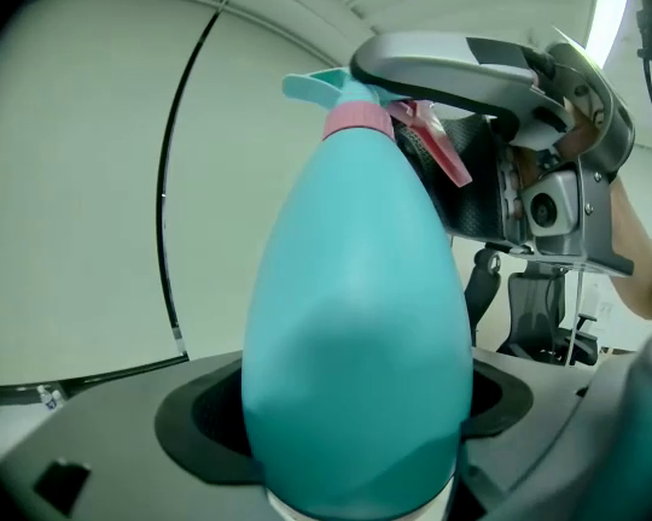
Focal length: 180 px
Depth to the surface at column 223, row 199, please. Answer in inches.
About 32.9 inches.
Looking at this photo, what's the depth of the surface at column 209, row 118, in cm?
Close to 68.7 centimeters.
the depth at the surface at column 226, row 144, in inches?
30.6 inches from the camera.
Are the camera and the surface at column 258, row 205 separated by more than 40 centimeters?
Yes.
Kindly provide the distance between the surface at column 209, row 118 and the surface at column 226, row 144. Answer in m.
Straight line: 0.156 meters.
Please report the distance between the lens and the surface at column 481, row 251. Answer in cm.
Depth: 108.1 centimeters.
